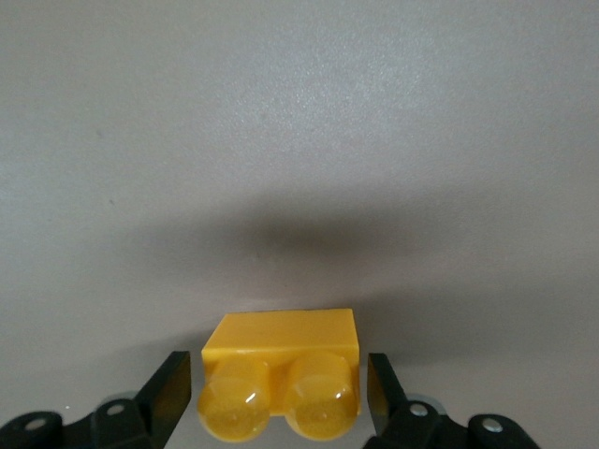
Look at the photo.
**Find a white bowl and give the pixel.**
White bowl not visible

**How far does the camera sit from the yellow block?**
Around 5.6 inches

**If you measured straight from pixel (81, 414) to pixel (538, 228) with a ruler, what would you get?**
Around 9.8 inches

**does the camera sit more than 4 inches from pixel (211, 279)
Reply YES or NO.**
YES

